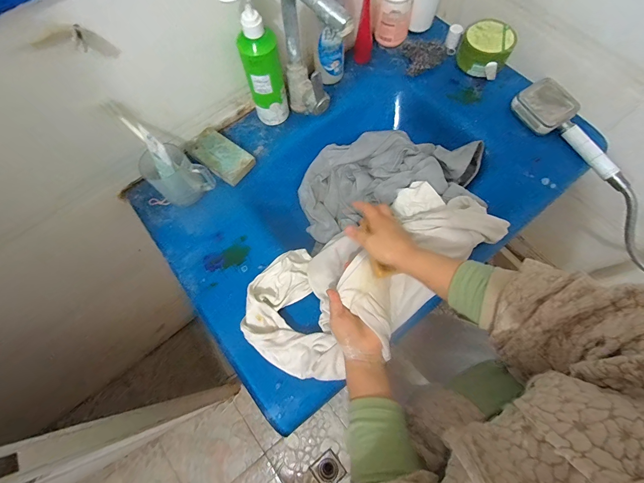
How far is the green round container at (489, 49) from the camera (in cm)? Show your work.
Endpoints: (500, 20), (468, 75)
Real span ≈ 13.4 cm
Apparent span = sqrt((500 - 468)^2 + (75 - 20)^2) = 64 px
Focal length ≈ 310 px
Distance from the camera = focal length * real span / apparent span = 310 * 13.4 / 64 = 64.9 cm
